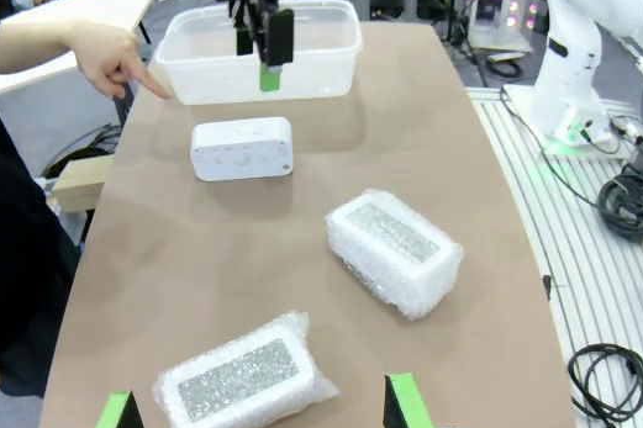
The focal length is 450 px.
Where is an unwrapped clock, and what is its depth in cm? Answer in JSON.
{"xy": [242, 151], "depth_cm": 57.2}
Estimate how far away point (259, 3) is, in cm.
39.2
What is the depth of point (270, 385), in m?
0.40
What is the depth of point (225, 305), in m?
0.51
